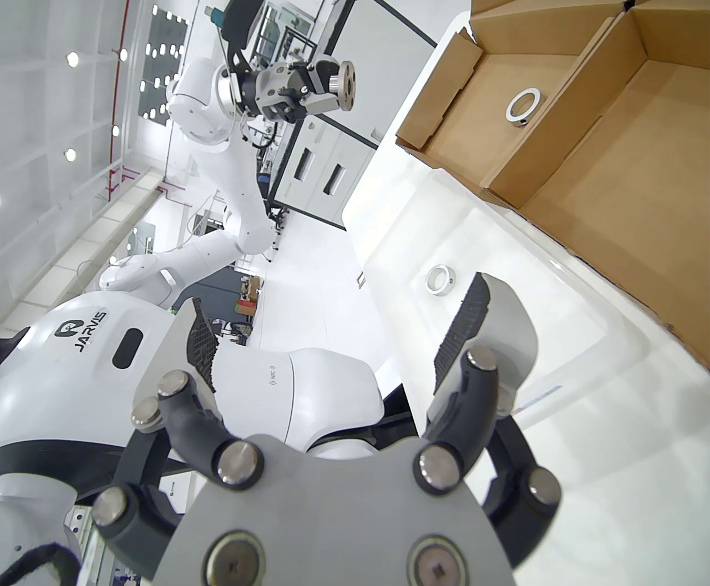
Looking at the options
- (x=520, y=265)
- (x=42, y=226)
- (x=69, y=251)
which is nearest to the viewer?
(x=520, y=265)

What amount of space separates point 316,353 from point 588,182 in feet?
1.645

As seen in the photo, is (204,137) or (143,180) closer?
(204,137)

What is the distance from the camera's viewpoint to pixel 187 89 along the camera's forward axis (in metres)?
0.389

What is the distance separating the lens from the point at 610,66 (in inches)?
9.36

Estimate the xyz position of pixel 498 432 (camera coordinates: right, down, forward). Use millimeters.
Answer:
(47, 45, 76)

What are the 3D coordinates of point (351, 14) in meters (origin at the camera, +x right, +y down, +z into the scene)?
(0.034, -0.822, 0.771)

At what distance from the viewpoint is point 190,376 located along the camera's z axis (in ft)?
0.263

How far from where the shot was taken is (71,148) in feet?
13.724

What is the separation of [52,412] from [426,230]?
0.551m

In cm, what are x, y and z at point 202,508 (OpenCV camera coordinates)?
(-2.7, 4.3, 4.9)

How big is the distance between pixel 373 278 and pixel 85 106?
6.462m

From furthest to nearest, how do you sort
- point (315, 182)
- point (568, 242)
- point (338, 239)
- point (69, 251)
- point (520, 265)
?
point (69, 251) → point (338, 239) → point (315, 182) → point (520, 265) → point (568, 242)

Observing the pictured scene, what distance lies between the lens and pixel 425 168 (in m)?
0.547

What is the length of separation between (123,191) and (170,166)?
1.080 m

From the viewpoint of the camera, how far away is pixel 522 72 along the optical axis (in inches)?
15.09

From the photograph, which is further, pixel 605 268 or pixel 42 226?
pixel 42 226

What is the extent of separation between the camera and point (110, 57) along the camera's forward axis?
429.4 cm

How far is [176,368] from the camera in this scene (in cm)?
8.7

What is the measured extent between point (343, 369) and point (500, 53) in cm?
65.2

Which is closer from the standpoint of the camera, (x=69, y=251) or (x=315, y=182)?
(x=315, y=182)

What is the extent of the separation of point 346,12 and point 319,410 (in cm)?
109.2

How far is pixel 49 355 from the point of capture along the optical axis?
0.317 metres
